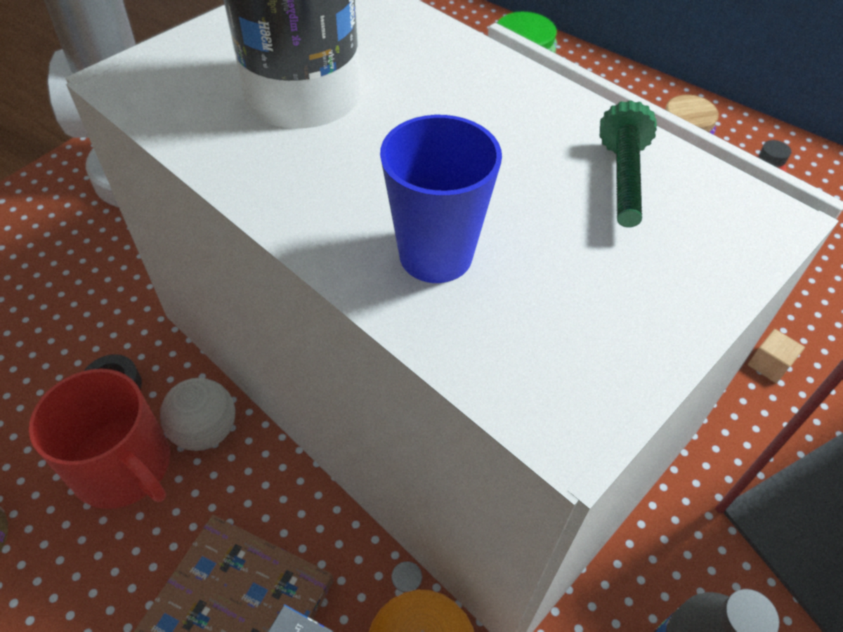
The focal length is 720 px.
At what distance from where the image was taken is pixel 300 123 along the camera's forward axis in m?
0.52

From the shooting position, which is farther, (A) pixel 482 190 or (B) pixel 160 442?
(B) pixel 160 442

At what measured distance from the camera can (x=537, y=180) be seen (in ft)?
1.62

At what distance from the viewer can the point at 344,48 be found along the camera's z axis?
0.49 meters

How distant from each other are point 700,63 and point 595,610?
0.78 metres

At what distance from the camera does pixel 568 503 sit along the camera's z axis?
1.170 feet

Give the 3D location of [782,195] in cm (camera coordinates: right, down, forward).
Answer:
(24.4, -8.2, 48.9)

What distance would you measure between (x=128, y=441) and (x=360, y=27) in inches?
15.51

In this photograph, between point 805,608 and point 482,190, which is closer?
point 482,190

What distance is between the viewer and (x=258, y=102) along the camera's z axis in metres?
0.52

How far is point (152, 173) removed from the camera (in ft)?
1.72

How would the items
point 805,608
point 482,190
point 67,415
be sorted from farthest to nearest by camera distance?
point 67,415 > point 805,608 > point 482,190

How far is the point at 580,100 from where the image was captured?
54.9cm

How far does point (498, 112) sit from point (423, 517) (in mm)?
307

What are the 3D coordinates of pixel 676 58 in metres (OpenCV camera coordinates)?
(0.369, -0.373, 1.046)

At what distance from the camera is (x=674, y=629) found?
478 mm

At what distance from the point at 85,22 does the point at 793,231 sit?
675mm

